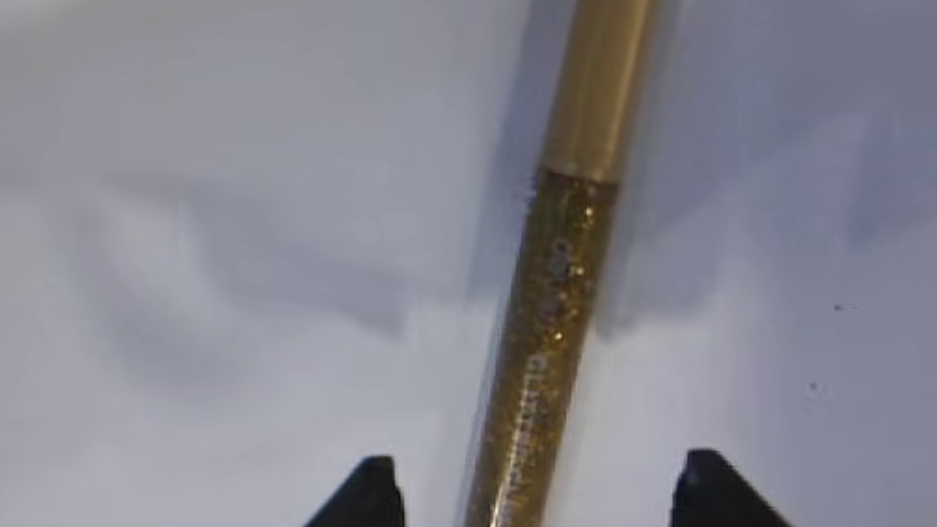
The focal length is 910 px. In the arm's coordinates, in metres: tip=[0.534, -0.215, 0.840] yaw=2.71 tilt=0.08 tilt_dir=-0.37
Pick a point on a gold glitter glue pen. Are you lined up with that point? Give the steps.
Gold glitter glue pen: at (567, 228)
Spot straight below the gripper: (544, 350)
Error right in the picture ≈ 0.003 m
Error up in the picture ≈ 0.021 m
Picture right, in the arm's axes = (cos(yaw), sin(yaw)) = (cos(2.71), sin(2.71)) = (-0.908, 0.418)
Picture up, in the arm's axes = (-sin(yaw), cos(yaw)) = (-0.418, -0.908)
Move = error right * picture right + error up * picture up = 0.003 * (-0.908, 0.418) + 0.021 * (-0.418, -0.908) = (-0.012, -0.018) m
New position = tip + move = (0.534, -0.215) + (-0.012, -0.018) = (0.522, -0.233) m
Length of the move = sqrt((-0.012)^2 + (-0.018)^2) = 0.022 m
Lined up (within 0.02 m)? 0.022 >= 0.02, so no
